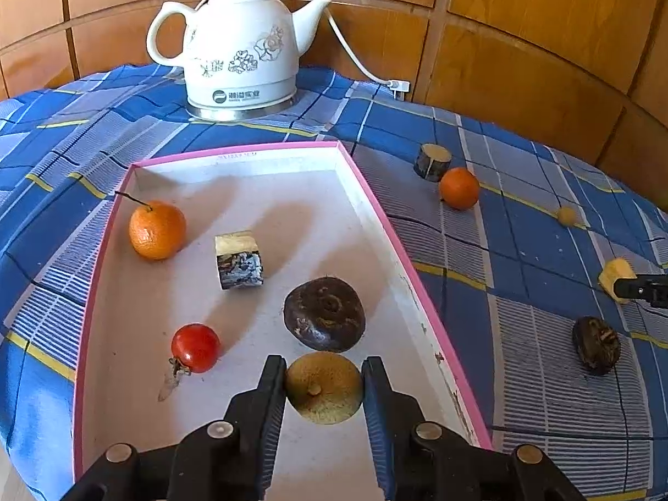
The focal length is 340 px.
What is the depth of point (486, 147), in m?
0.402
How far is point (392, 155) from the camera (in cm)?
33.8
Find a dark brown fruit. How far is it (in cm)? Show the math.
Pixel: (323, 311)
Edges: (288, 329), (360, 304)
Apparent size = √((360 − 288)² + (329 − 304)²) = 76 px
True size ≈ 4.1 cm
Distance from the camera = focal length × true size / apparent size = 340 × 4.1 / 76 = 18.3 cm
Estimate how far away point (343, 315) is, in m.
0.172
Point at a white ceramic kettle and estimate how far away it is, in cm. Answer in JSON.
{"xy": [243, 40], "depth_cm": 29.9}
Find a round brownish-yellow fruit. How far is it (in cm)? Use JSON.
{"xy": [323, 383], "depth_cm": 10.2}
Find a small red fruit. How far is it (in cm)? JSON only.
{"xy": [194, 343], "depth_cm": 15.5}
